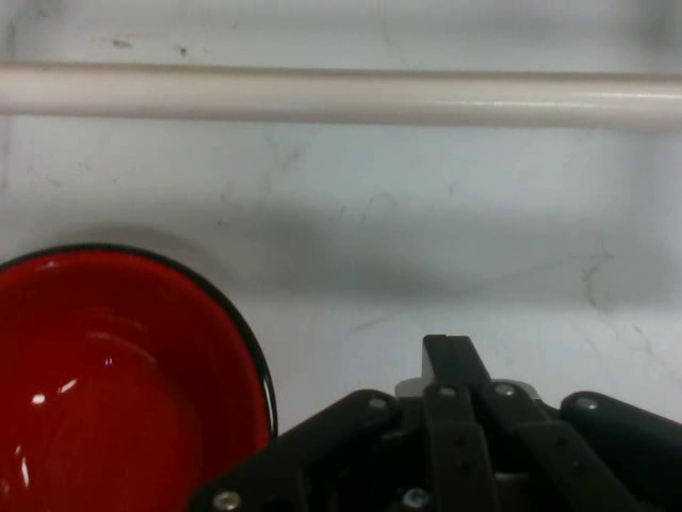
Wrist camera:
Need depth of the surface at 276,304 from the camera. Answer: Roughly 32.1 cm
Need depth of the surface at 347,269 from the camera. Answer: Roughly 32.7 cm
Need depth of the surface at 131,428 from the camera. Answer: Roughly 29.4 cm
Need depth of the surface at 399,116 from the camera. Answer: Roughly 22.0 cm
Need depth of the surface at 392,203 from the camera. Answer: Roughly 34.0 cm
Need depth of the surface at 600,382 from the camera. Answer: Roughly 30.6 cm
